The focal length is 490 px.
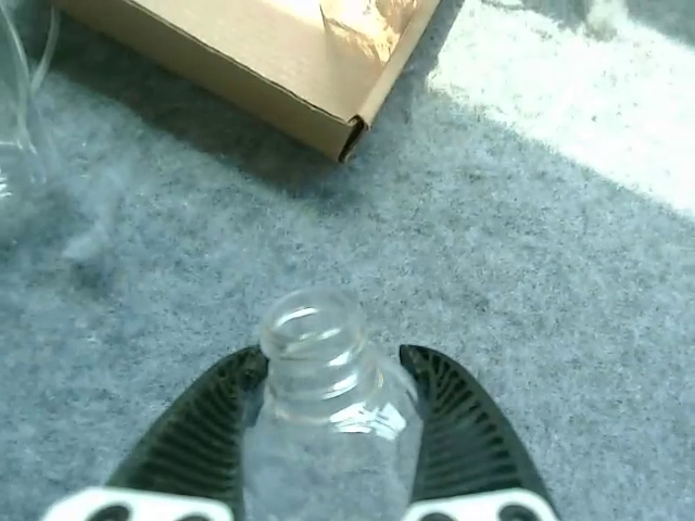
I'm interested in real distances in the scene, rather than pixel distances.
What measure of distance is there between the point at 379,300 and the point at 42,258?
0.129 meters

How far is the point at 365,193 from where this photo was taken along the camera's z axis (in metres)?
0.213

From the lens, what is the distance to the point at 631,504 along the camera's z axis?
209 millimetres

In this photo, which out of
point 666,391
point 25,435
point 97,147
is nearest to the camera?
point 25,435

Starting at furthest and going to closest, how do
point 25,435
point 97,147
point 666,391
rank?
point 666,391
point 97,147
point 25,435

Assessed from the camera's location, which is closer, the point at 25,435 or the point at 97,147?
the point at 25,435

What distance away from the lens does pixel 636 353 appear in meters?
0.224

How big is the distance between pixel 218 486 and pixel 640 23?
0.303 m

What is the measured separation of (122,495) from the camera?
0.232 ft

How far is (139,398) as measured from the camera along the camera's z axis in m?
0.179

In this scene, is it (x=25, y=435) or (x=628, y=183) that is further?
(x=628, y=183)

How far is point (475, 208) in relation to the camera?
8.73 inches

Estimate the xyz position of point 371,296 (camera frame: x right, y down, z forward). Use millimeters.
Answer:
(5, 15, 204)

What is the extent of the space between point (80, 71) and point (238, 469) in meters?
0.185

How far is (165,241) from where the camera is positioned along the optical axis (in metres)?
0.192

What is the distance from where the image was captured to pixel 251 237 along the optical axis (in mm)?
199

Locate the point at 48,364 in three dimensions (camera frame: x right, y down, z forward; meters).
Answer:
(-0.111, 0.037, 0.175)

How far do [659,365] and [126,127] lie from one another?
0.254 metres

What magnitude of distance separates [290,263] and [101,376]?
0.080m

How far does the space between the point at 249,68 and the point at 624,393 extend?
206mm

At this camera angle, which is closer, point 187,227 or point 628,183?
point 187,227

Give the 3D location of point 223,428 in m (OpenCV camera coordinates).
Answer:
(-0.026, 0.032, 0.093)

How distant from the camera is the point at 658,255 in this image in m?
0.237
